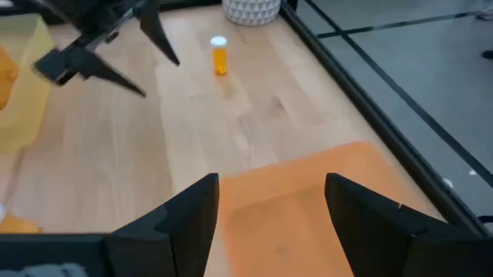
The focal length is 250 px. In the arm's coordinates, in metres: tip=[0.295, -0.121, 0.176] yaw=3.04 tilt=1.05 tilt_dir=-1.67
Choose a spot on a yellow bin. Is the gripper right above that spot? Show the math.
Yellow bin: at (28, 108)
Spot straight below the gripper: (256, 274)
Offset right in the picture ≈ -0.310 m
Offset up in the picture ≈ 0.191 m
Picture right, in the arm's axes = (cos(yaw), sin(yaw)) = (cos(3.04), sin(3.04)) = (-0.995, 0.101)
Picture up, in the arm's axes = (-sin(yaw), cos(yaw)) = (-0.101, -0.995)
Move = offset right × picture right + offset up × picture up = -0.310 × (-0.995, 0.101) + 0.191 × (-0.101, -0.995) = (0.289, -0.221) m
Target = tip + move = (0.295, -0.121) + (0.289, -0.221) = (0.584, -0.342) m
Distance to move = √(0.289² + (-0.221)²) = 0.364 m
Lined up (within 0.02 m)? 0.364 ≥ 0.02, so no
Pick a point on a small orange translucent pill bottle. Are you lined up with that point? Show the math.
Small orange translucent pill bottle: at (218, 41)
Spot straight below the gripper: (256, 274)
Offset right in the picture ≈ -0.059 m
Offset up in the picture ≈ 0.321 m
Picture right, in the arm's axes = (cos(yaw), sin(yaw)) = (cos(3.04), sin(3.04)) = (-0.995, 0.101)
Picture up, in the arm's axes = (-sin(yaw), cos(yaw)) = (-0.101, -0.995)
Move = offset right × picture right + offset up × picture up = -0.059 × (-0.995, 0.101) + 0.321 × (-0.101, -0.995) = (0.026, -0.325) m
Target = tip + move = (0.295, -0.121) + (0.026, -0.325) = (0.321, -0.446) m
Distance to move = √(0.026² + (-0.325)²) = 0.326 m
Lined up (within 0.02 m)? 0.326 ≥ 0.02, so no
